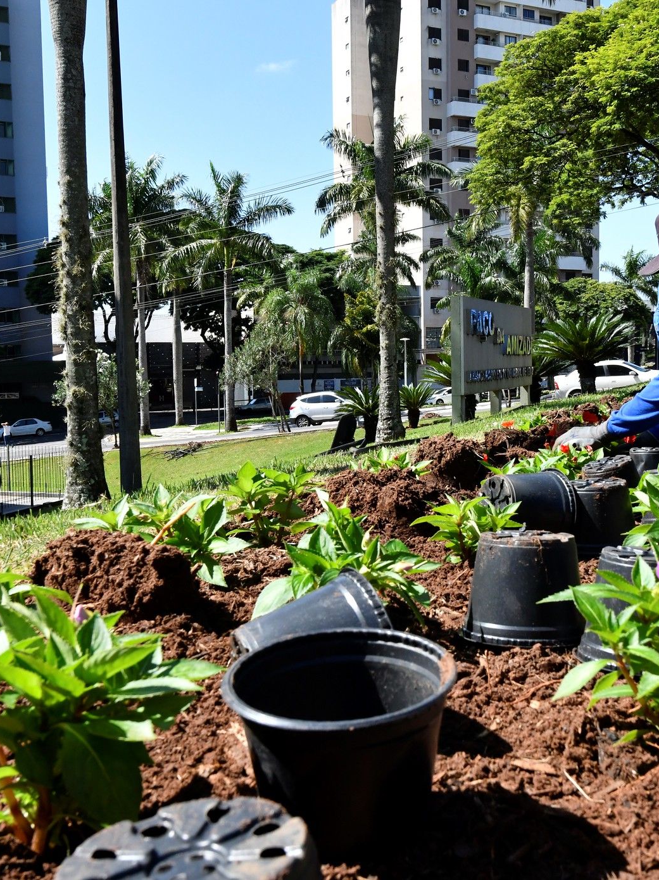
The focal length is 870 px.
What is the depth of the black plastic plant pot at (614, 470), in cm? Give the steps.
Endpoints: (583, 466), (639, 476)
True size: about 24.2 cm
Size in the image = sqrt((639 - 583)^2 + (476 - 466)^2) = 57 px
Distance = focal length * true size / size in the image = 870 * 24.2 / 57 = 369.4 cm
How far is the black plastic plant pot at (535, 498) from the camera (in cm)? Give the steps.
Endpoints: (482, 494), (574, 494)
True size: about 32.3 cm
Size in the image = 574 - 482 = 92 px
Distance = focal length * true size / size in the image = 870 * 32.3 / 92 = 305.4 cm
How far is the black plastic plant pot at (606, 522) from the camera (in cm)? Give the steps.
Endpoints: (597, 479), (597, 556)
True size: about 28.3 cm
Size in the image = 556 - 479 = 77 px
Distance = focal length * true size / size in the image = 870 * 28.3 / 77 = 319.8 cm
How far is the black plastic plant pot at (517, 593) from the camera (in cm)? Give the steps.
Endpoints: (460, 630), (583, 630)
True size: about 31.6 cm
Size in the image = 583 - 460 = 123 px
Distance = focal length * true size / size in the image = 870 * 31.6 / 123 = 223.5 cm
